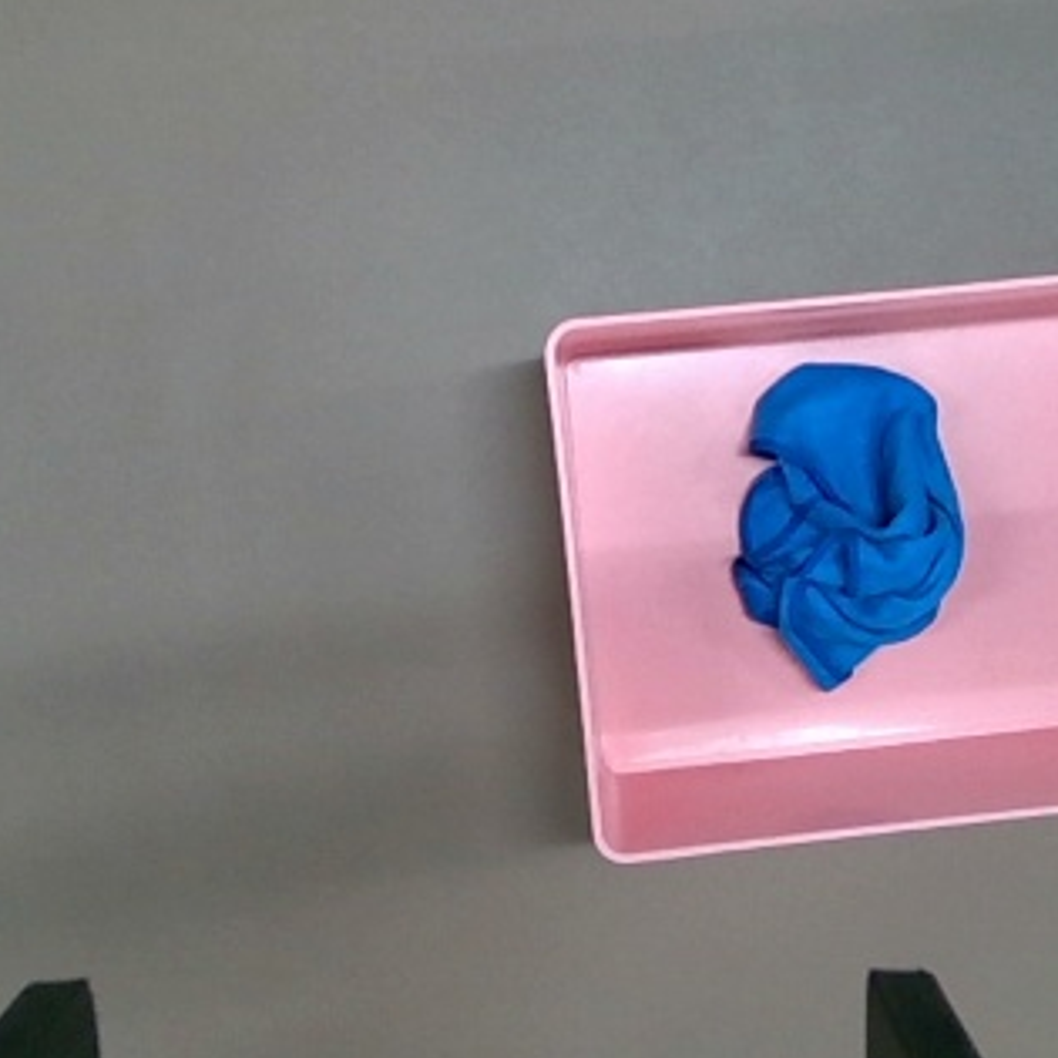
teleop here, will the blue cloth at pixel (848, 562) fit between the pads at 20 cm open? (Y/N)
Y.
